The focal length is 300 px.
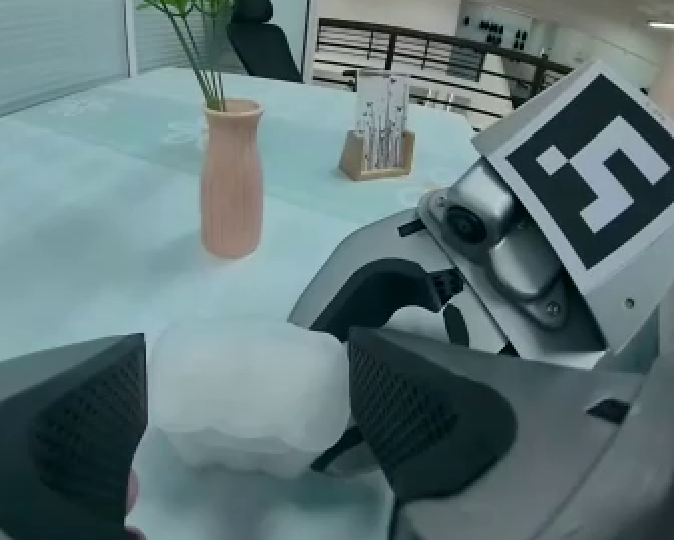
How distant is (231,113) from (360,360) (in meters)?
0.173

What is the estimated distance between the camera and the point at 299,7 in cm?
178.5

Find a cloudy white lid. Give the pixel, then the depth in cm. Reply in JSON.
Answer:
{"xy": [237, 392], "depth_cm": 11.4}

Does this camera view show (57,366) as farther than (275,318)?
No

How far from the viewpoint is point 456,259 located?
140 mm

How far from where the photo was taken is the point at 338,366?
14.2 cm

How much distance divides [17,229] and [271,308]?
0.899 feet

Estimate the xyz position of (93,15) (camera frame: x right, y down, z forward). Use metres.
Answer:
(-0.617, -0.644, 0.428)

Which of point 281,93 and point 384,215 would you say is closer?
point 384,215

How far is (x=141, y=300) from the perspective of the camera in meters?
0.206

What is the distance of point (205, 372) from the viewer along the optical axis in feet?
0.368

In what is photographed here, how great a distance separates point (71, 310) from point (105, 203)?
0.146 metres

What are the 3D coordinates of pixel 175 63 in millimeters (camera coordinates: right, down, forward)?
(-570, -743, 817)

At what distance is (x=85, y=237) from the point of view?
22.5 centimetres

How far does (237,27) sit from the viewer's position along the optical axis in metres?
0.917

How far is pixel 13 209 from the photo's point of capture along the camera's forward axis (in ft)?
0.700

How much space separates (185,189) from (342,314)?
25.8cm

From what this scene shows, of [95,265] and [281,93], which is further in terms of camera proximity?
[281,93]
